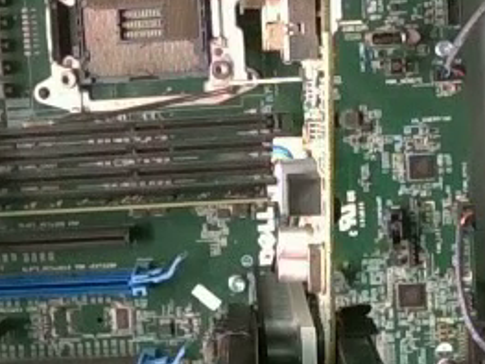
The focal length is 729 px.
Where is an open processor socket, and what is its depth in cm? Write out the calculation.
Position in the image: (139, 21)
Opposite edges: (47, 30), (236, 16)
Apparent size = √((236 - 47)² + (30 - 16)²) = 190 px
True size ≈ 8.7 cm
Distance from the camera = focal length · true size / apparent size = 729 · 8.7 / 190 = 33.4 cm
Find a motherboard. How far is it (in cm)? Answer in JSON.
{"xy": [377, 143], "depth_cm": 32.8}
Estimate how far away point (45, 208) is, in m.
0.331
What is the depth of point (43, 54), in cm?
33.3
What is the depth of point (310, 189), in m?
0.153
